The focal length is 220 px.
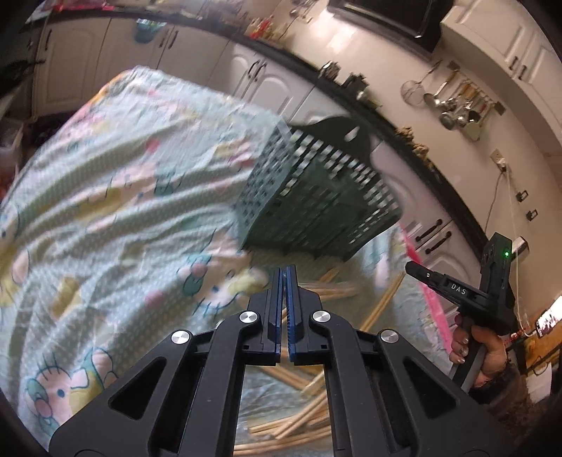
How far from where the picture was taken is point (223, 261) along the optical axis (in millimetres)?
202

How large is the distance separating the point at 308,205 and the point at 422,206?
2.180ft

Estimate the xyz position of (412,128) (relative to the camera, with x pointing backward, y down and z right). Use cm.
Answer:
(-102.4, -57.1, 78.5)

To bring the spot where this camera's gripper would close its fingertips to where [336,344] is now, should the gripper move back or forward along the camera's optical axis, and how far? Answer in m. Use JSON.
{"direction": "back", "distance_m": 0.068}

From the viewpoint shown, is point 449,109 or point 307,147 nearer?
point 307,147

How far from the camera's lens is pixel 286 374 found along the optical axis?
15.9cm

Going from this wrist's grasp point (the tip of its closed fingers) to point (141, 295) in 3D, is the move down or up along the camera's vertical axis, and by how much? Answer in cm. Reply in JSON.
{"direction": "down", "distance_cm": 1.9}

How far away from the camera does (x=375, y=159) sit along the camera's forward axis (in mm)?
734

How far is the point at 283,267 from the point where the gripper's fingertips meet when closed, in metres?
0.112

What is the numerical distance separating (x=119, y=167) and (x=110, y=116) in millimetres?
140

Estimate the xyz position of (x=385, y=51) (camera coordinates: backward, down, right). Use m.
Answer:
(-0.951, -1.123, 0.684)

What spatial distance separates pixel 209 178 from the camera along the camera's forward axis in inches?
10.38

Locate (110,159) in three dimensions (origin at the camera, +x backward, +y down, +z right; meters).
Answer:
(-0.190, -0.076, -0.202)

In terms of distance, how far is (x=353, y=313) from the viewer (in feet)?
0.827

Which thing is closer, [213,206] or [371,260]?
[213,206]

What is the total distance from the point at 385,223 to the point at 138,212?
0.938 feet

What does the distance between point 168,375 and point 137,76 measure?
569 millimetres

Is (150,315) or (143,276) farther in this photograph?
(143,276)

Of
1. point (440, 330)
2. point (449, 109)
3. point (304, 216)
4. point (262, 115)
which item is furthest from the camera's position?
point (449, 109)

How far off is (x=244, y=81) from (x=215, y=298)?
1.260m

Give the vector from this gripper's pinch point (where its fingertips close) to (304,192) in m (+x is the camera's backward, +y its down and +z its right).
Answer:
(-0.054, -0.062, 0.020)

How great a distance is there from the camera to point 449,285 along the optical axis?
187mm

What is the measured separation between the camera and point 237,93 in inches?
43.75

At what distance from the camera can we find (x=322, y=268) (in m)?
0.277

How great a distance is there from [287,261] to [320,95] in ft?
2.715

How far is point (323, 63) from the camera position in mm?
1247

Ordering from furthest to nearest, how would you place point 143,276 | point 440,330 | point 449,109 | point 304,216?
point 449,109 > point 440,330 > point 304,216 > point 143,276
